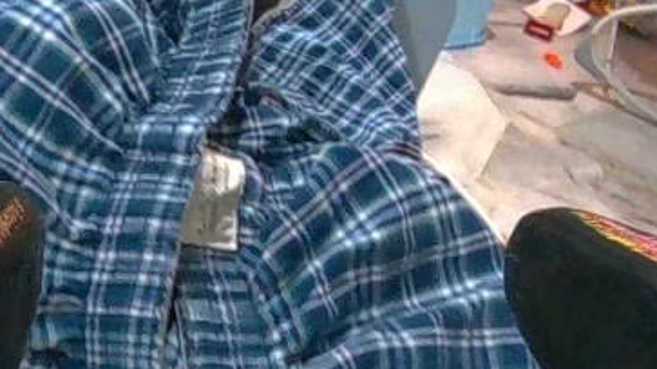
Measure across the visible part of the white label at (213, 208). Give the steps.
Real span ≈ 3.4 cm
Endpoints: (209, 246), (219, 154)
Apparent span = √((219 - 209)² + (246 - 154)²) = 93 px
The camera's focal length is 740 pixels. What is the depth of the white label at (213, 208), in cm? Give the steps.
Depth = focal length · real span / apparent span = 740 · 3.4 / 93 = 27.1 cm
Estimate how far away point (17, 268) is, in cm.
9.1
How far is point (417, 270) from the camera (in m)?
0.27
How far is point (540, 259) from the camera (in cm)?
9.7
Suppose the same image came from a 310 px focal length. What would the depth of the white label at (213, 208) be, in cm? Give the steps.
Depth = focal length · real span / apparent span = 310 · 3.4 / 93 = 11.3 cm
